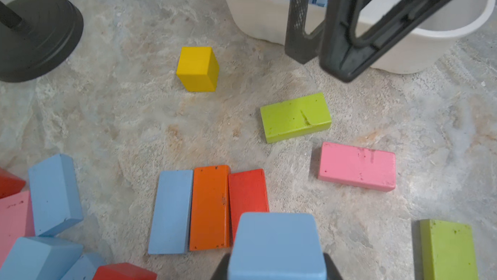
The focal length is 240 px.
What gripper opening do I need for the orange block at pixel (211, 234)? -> ~0.029 meters.
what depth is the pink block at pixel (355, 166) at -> ~0.192 meters.
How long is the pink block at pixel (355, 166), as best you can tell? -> ~0.060 meters.
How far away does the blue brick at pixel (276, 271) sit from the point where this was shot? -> ~0.071 meters.
